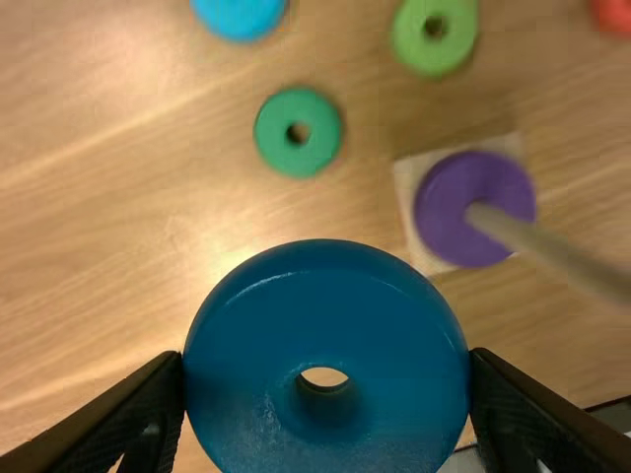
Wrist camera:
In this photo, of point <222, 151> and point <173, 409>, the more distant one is point <222, 151>.
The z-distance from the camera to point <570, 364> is 30.8 centimetres.
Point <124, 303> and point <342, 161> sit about 20.2 centimetres from each other.
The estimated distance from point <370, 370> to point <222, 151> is 22.3 centimetres.
